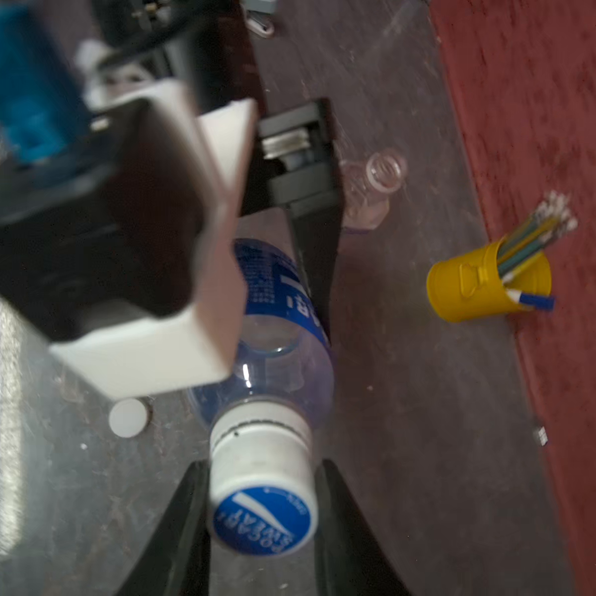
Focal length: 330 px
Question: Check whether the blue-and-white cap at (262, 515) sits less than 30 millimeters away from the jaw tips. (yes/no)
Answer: Yes.

